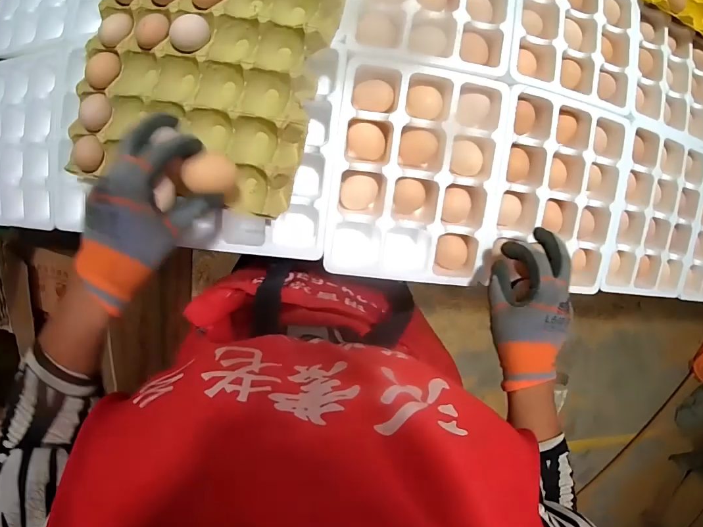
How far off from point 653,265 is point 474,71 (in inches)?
15.86

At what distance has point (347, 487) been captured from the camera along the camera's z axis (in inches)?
6.94

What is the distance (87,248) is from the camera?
0.26 metres

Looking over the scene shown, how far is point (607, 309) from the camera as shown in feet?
4.92

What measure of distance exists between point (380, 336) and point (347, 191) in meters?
0.17

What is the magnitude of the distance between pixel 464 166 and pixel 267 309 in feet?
0.88

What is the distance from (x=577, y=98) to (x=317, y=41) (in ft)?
1.01

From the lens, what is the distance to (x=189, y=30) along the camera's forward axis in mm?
336

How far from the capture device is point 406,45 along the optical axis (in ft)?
1.29

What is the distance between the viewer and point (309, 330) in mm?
358

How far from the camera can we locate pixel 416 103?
17.25 inches

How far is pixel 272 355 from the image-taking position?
0.28 metres

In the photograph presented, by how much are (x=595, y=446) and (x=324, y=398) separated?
2203mm

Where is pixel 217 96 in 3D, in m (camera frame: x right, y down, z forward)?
(-0.144, -0.173, 0.381)

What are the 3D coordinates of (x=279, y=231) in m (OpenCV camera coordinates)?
(-0.087, -0.038, 0.481)

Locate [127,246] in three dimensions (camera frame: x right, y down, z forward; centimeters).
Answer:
(-16.5, -1.1, 26.5)

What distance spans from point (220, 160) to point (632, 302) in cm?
187.8

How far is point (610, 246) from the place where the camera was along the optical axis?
461 millimetres
